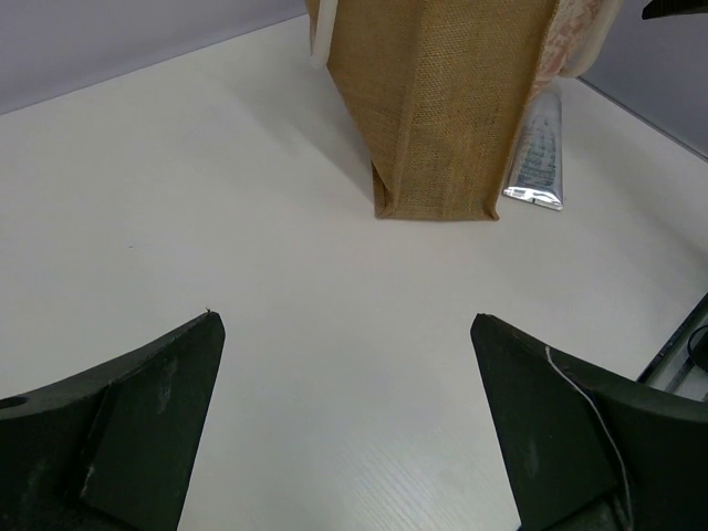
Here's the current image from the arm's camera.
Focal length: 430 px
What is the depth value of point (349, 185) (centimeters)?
Close to 51.8cm.
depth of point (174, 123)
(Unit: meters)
Point (174, 123) sits about 0.545m away.
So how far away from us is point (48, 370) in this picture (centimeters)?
About 36.8cm from the camera.
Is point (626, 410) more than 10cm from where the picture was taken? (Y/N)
N
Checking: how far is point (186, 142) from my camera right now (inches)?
Roughly 20.8in.
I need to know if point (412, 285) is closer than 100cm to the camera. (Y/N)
Y
